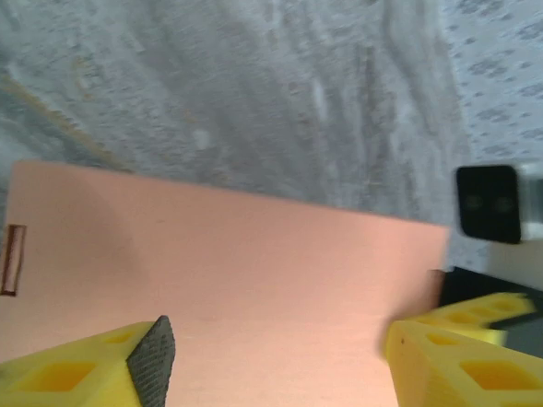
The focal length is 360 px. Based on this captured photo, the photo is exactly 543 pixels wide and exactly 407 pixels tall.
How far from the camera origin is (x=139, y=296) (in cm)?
10.7

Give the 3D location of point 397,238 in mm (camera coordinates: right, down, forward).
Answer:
(47, 13, 135)

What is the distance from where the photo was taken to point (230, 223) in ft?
0.376

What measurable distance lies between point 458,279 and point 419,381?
0.459 feet

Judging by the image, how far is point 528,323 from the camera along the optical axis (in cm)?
13.2

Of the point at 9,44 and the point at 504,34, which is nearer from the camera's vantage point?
the point at 9,44

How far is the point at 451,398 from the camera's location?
6.0 cm

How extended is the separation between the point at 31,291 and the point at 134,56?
104 millimetres

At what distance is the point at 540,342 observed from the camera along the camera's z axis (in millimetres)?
135

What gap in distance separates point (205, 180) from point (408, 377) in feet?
0.466

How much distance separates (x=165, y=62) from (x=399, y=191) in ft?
1.060

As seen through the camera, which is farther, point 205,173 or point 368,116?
point 368,116

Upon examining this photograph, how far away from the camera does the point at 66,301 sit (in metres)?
0.102

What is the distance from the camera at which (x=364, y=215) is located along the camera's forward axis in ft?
0.425

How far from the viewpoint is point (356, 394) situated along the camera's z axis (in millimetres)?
134

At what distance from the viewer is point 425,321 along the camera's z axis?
13.6 cm

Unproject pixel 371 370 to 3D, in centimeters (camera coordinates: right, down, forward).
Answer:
(3.8, 6.3, 13.6)

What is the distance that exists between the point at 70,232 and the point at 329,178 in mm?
220

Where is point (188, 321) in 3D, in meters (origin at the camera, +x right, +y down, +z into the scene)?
(-0.026, 0.037, 0.112)

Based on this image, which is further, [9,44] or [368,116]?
[368,116]

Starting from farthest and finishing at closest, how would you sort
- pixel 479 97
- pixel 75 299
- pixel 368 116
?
pixel 479 97 → pixel 368 116 → pixel 75 299

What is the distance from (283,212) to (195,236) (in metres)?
0.029

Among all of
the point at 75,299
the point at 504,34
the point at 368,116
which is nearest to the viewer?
the point at 75,299
